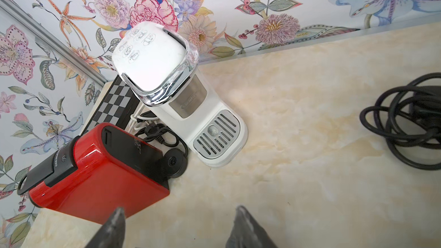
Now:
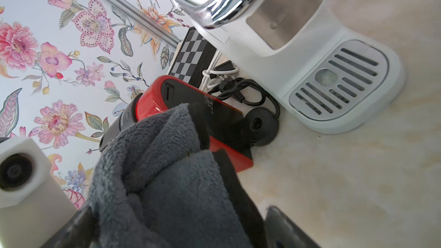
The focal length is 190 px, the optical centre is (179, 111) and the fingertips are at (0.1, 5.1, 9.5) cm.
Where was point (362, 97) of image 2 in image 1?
[229, 144]
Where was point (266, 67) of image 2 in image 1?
[179, 124]
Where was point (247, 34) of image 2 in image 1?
[169, 109]
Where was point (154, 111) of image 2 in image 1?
[95, 154]
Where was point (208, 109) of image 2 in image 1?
[137, 150]
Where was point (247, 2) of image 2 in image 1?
[170, 96]
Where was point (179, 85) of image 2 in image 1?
[115, 131]
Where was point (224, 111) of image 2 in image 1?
[149, 151]
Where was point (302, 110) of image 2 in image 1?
[200, 151]
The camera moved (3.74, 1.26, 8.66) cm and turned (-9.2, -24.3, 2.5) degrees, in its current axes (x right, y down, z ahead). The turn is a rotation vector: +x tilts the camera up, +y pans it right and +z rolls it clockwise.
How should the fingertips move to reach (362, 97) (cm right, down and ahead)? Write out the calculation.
In image 1: (229, 144)
Lens distortion: small
Without the rotation = (229, 144) rotated by (9.2, 24.3, -2.5) degrees = (333, 112)
Disparity in x = 333 - 362 = -29 px
Pixels from centre = 333 - 179 = 154 px
Depth = (focal length × move right - pixels from centre × move ahead) / disparity = (190 × 3.74 - 154 × 8.66) / (-29) = (710.6 - 1333.64) / (-29) = -623.04 / (-29) = 21.5 cm
Right of the camera = (x - centre x) × depth / focal length = (362 - 179) × 21.5 / 190 = 20.7 cm
Down from the camera = (y - centre y) × depth / focal length = (97 - 111) × 21.5 / 190 = -1.6 cm
Offset = (right, down, depth) - fingertips = (20.7, -1.6, 21.5) - (0.1, 5.1, 9.5) = (20.6, -6.7, 12.0) cm
Between the fingers? no
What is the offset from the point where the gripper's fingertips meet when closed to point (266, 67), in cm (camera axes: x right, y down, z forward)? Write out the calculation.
In image 1: (179, 124)
Lens distortion: small, but non-square pixels can throw off triangulation
Depth ≈ 26.3 cm
Right of the camera ≈ 12.0 cm
Down from the camera ≈ -5.7 cm
Offset = (right, down, depth) - fingertips = (12.0, -5.7, 26.3) - (0.1, 5.1, 9.5) = (11.9, -10.8, 16.8) cm
Between the fingers? no
